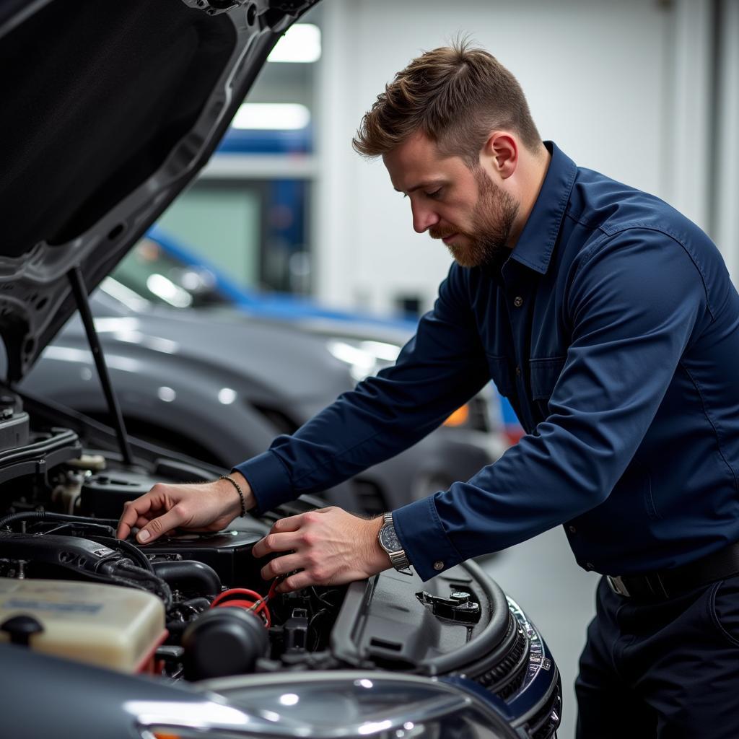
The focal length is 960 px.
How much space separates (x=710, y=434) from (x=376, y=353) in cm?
219

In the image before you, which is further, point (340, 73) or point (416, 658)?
point (340, 73)

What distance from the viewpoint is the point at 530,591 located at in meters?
3.83

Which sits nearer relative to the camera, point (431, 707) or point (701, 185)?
point (431, 707)

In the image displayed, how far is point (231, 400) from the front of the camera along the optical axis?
324cm

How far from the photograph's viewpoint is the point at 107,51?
1594mm

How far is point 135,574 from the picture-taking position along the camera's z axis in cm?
138

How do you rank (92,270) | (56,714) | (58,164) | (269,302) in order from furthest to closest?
(269,302), (92,270), (58,164), (56,714)

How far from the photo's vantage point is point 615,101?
909 centimetres

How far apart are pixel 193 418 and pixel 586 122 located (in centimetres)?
693

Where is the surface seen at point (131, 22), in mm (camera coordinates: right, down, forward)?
(-383, -560, 1548)

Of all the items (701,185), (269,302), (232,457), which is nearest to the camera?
(232,457)

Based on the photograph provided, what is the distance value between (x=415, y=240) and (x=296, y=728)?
8.31 m

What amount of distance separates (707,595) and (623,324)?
0.47 meters

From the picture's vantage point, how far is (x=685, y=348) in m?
1.50

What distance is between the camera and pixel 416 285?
30.2 feet

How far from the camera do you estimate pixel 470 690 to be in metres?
1.17

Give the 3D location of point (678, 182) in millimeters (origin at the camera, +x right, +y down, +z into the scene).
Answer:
(2902, -1758, 9016)

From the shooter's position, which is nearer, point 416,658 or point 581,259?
point 416,658

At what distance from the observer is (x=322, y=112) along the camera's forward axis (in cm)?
921

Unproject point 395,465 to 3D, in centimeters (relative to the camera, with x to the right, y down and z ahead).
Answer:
(9, 34, 339)

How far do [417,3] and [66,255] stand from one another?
25.2 feet

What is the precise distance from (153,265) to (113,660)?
11.9 feet
